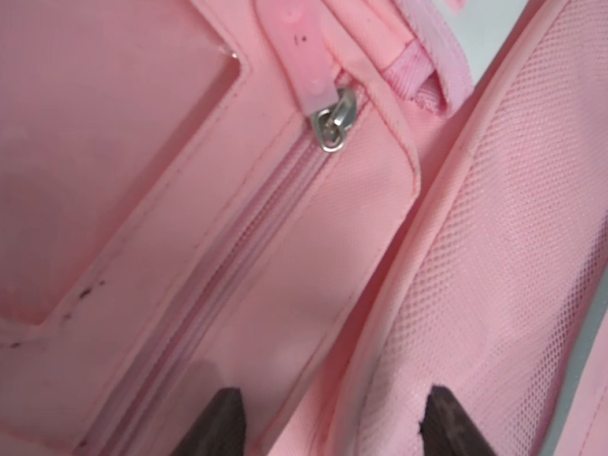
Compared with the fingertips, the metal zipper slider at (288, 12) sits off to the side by 1.1cm left.
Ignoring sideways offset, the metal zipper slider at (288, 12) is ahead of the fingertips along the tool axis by 3.5cm.
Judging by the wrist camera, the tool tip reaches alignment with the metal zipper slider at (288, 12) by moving up.
